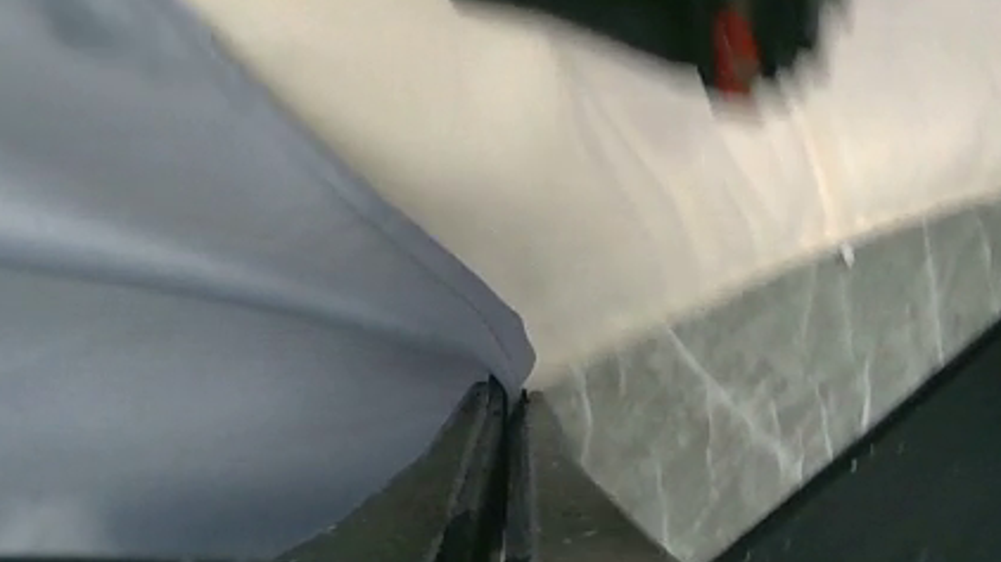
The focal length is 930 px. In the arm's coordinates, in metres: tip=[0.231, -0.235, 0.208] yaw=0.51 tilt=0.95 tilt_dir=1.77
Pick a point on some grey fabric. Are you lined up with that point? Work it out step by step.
Grey fabric: at (81, 269)
Where the gripper would land if lowered straight down: (353, 357)
Error right in the image: about -0.073 m
Error up in the image: about 0.025 m
Image right, in the arm's axes = (cos(yaw), sin(yaw)) = (cos(0.51), sin(0.51)) = (0.873, 0.488)
Image up, in the arm's axes = (-sin(yaw), cos(yaw)) = (-0.488, 0.873)
Move = error right * image right + error up * image up = -0.073 * (0.873, 0.488) + 0.025 * (-0.488, 0.873) = (-0.076, -0.014) m
New position = tip + move = (0.231, -0.235) + (-0.076, -0.014) = (0.155, -0.249) m
Distance to move = sqrt((-0.076)^2 + (-0.014)^2) = 0.077 m
Lined up (within 0.02 m)? 0.077 >= 0.02, so no
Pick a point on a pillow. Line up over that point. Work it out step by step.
Pillow: at (508, 138)
Where the gripper would land if lowered straight down: (353, 357)
Error right in the image: about 0.050 m
Error up in the image: about 0.071 m
Image right, in the arm's axes = (cos(yaw), sin(yaw)) = (cos(0.51), sin(0.51)) = (0.873, 0.488)
Image up, in the arm's axes = (-sin(yaw), cos(yaw)) = (-0.488, 0.873)
Move = error right * image right + error up * image up = 0.050 * (0.873, 0.488) + 0.071 * (-0.488, 0.873) = (0.009, 0.086) m
New position = tip + move = (0.231, -0.235) + (0.009, 0.086) = (0.240, -0.149) m
Distance to move = sqrt(0.009^2 + 0.086^2) = 0.086 m
Lined up before moving (within 0.02 m)? 0.086 >= 0.02, so no
